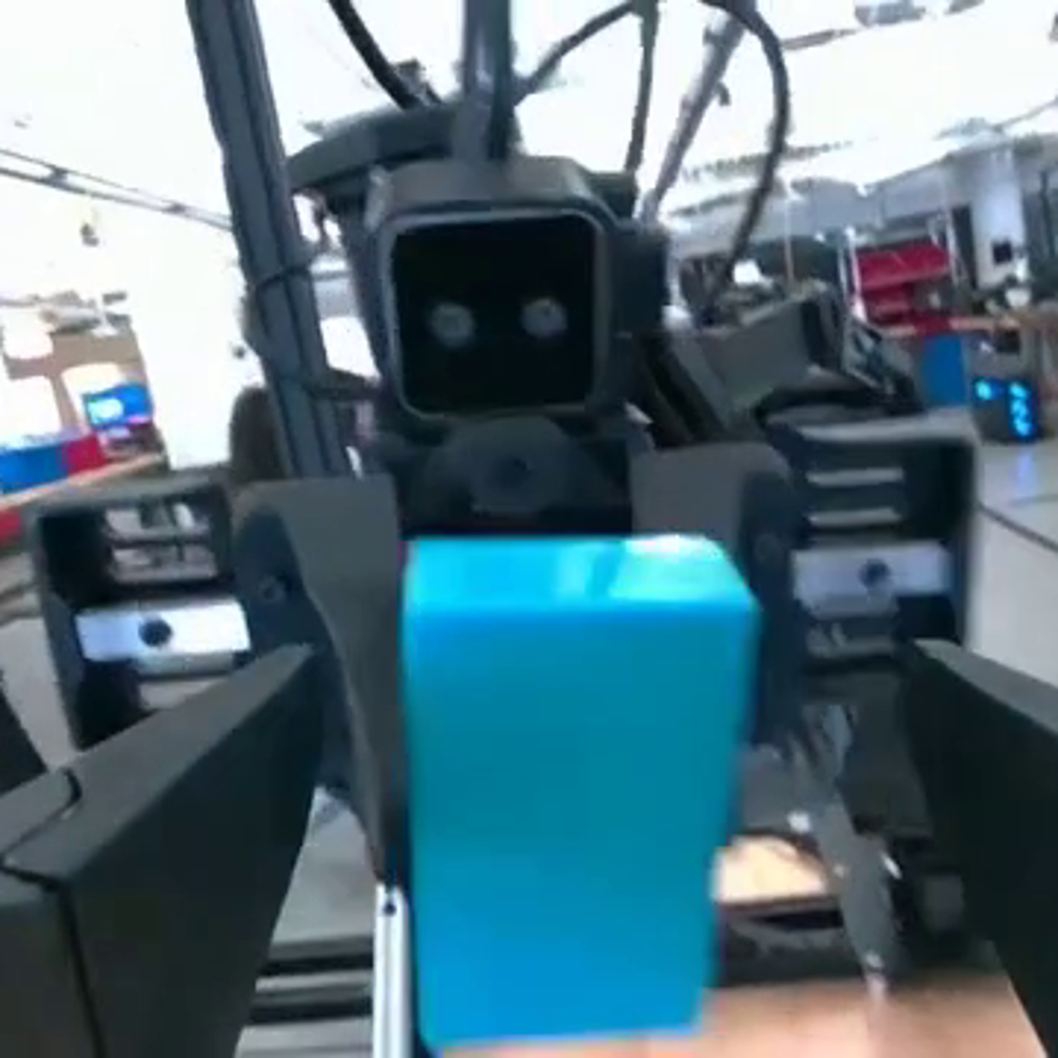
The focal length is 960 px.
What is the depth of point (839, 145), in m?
5.548
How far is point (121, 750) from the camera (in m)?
0.077
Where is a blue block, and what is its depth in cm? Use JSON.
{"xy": [574, 636], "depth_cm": 9.5}
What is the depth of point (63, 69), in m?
3.922
